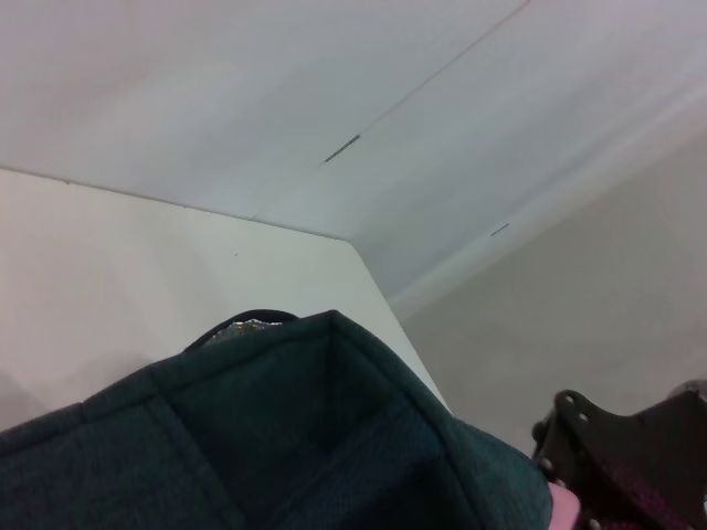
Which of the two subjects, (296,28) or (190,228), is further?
(190,228)

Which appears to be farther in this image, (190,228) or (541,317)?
(541,317)

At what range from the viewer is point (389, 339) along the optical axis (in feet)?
2.710

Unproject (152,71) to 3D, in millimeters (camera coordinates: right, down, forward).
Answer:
(-117, -119, 410)

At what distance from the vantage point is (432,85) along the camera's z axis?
60.2 centimetres

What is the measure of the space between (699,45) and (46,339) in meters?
0.831

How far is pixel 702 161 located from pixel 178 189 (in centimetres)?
115.9

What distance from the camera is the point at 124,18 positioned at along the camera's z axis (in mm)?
362

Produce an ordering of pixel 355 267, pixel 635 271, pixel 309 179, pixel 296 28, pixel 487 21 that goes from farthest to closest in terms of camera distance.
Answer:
pixel 635 271
pixel 355 267
pixel 309 179
pixel 487 21
pixel 296 28

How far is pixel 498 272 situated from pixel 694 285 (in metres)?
0.383

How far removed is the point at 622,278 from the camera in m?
1.407

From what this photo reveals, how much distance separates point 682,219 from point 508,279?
14.12 inches

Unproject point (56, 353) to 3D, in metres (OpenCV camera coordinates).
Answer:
(-0.159, 0.047, 0.373)

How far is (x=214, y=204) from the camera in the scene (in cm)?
61.2

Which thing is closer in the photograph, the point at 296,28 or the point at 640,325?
the point at 296,28

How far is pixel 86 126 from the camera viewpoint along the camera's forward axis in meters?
0.427

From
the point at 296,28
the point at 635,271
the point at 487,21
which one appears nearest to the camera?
the point at 296,28

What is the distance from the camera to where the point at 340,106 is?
55.8 cm

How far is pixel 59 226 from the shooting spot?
438mm

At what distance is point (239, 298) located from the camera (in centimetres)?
57.6

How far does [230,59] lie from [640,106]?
737mm

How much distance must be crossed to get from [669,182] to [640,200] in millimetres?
64

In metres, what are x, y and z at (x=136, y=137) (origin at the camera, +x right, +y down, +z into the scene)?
(-0.143, -0.089, 0.462)
